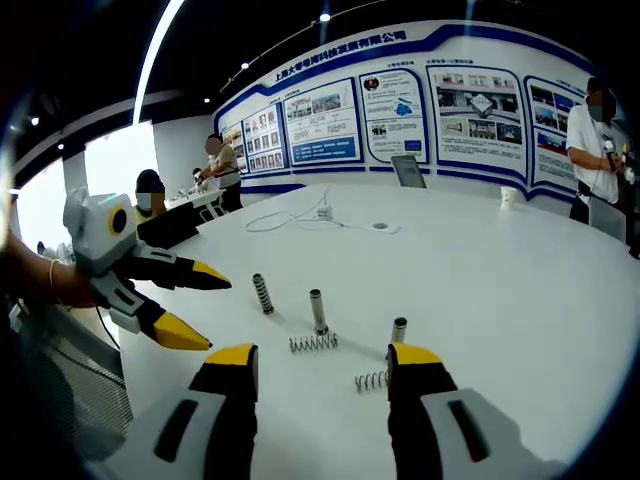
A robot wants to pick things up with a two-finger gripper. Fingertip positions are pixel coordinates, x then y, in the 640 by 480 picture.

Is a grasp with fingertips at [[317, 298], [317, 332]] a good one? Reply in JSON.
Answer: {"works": true}

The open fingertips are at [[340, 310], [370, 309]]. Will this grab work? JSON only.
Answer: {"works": false, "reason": "misses"}

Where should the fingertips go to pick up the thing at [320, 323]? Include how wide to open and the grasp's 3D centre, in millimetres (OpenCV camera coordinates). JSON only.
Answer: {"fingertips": [[304, 327], [330, 301]], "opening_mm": 48, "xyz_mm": [-6, 73, 222]}

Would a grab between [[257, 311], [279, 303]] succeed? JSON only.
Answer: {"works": false, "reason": "misses"}

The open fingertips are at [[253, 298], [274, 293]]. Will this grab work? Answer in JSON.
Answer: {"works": true}

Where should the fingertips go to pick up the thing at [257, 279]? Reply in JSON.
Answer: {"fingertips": [[252, 290], [274, 300]]}

